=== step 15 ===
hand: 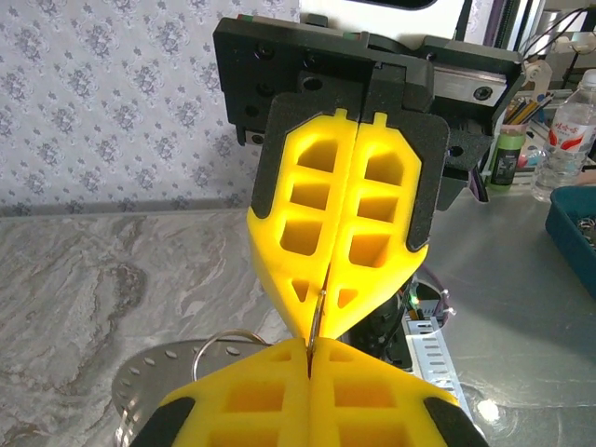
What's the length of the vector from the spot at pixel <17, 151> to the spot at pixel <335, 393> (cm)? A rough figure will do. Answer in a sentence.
The distance separating the spot at pixel <17, 151> and the spot at pixel <335, 393> is roughly 86cm.

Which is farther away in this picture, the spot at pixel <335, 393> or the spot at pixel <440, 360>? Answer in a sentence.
In this photo, of the spot at pixel <335, 393> and the spot at pixel <440, 360>, the more distant one is the spot at pixel <440, 360>.

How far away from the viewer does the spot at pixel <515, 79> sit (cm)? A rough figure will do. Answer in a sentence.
The distance from the camera to the spot at pixel <515, 79> is 12cm.

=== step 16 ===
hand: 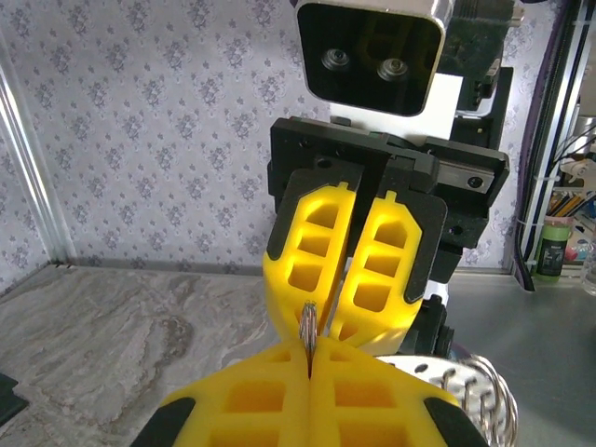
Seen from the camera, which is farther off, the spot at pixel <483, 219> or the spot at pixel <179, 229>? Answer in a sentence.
Depth comparison of the spot at pixel <483, 219> and the spot at pixel <179, 229>: the farther is the spot at pixel <179, 229>.

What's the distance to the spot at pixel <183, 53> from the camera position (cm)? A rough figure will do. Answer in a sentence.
The spot at pixel <183, 53> has a depth from the camera of 66cm.

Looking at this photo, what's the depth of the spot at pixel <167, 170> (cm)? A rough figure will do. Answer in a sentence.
The z-distance from the camera to the spot at pixel <167, 170> is 76cm.

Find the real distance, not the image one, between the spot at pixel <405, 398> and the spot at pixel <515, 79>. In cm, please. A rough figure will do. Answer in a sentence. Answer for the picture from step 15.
A string stretched from the spot at pixel <405, 398> to the spot at pixel <515, 79> would measure 11cm.

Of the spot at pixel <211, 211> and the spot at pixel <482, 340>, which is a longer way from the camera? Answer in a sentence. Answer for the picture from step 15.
Given the spot at pixel <211, 211> and the spot at pixel <482, 340>, the farther one from the lens is the spot at pixel <211, 211>.

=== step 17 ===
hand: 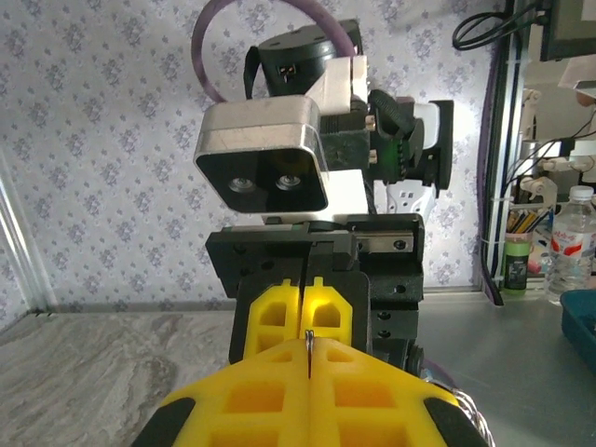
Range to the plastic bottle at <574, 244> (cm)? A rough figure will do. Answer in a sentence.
The plastic bottle at <574, 244> appears at a camera distance of 64cm.

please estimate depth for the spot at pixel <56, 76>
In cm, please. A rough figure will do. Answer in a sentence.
The spot at pixel <56, 76> sits 70cm from the camera.

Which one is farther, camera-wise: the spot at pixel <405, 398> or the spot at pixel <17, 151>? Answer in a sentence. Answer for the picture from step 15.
Ranking the spot at pixel <405, 398> and the spot at pixel <17, 151> by depth, the farther comes out as the spot at pixel <17, 151>.

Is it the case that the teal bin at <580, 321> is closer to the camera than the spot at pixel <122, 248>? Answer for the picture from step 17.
Yes

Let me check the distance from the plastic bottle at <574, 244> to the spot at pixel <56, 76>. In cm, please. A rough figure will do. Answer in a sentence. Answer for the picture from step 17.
The 3D distance between the plastic bottle at <574, 244> and the spot at pixel <56, 76> comes to 101cm.

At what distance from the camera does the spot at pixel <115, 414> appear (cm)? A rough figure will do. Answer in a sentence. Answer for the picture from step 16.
The distance between the camera and the spot at pixel <115, 414> comes out to 46cm.

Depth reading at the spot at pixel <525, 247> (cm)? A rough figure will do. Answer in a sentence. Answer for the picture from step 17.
The spot at pixel <525, 247> appears at a camera distance of 72cm.

